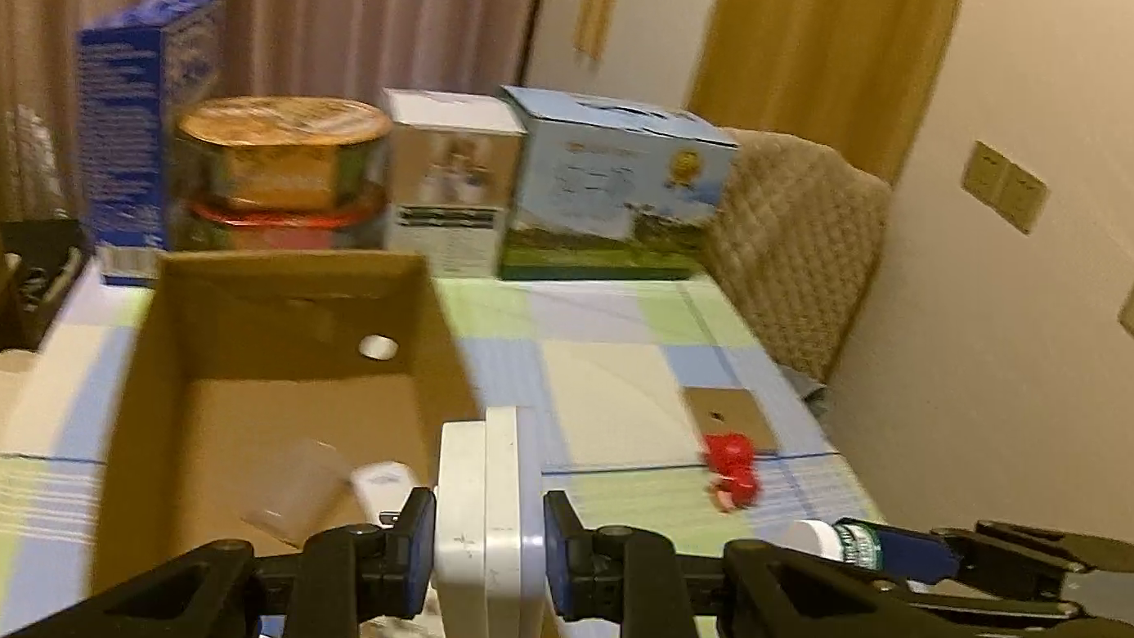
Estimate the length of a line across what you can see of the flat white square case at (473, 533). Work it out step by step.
Real span ≈ 2.2 cm
Endpoints: (436, 535), (542, 531)
Span in the image = sqrt((542 - 436)^2 + (535 - 531)^2) = 106 px
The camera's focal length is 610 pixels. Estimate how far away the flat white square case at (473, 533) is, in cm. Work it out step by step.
Depth = focal length * real span / span in the image = 610 * 2.2 / 106 = 12.7 cm
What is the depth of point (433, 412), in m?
0.46
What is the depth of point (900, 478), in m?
0.94
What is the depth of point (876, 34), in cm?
74.1
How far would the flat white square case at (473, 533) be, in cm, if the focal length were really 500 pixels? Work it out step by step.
Depth = focal length * real span / span in the image = 500 * 2.2 / 106 = 10.4 cm
